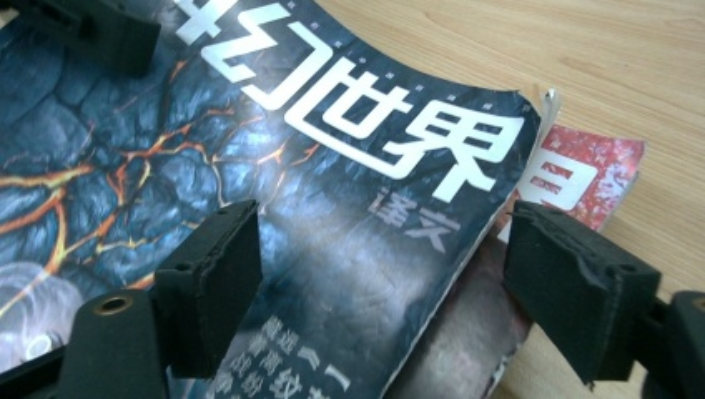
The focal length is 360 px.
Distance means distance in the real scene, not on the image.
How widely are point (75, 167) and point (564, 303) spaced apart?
0.16 meters

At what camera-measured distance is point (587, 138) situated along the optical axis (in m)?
0.12

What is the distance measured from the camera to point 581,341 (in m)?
0.06

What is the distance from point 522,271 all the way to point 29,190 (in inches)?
6.32

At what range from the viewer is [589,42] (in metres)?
0.19

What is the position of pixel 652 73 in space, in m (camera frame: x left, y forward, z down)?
(-0.145, 0.172, -0.061)

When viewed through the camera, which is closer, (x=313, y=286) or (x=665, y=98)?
(x=313, y=286)

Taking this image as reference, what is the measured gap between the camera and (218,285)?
0.227 ft

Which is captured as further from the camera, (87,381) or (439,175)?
(439,175)

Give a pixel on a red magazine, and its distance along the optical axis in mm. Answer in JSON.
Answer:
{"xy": [582, 180], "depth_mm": 114}

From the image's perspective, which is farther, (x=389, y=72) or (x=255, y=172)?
(x=389, y=72)

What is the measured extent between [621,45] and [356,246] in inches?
7.34

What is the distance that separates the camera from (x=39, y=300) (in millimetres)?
109

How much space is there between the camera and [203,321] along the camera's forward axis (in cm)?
6.3

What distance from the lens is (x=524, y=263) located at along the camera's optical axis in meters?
0.08

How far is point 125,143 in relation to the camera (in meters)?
0.14

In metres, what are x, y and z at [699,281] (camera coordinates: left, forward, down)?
(-0.114, 0.118, 0.027)

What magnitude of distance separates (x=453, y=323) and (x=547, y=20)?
0.646ft
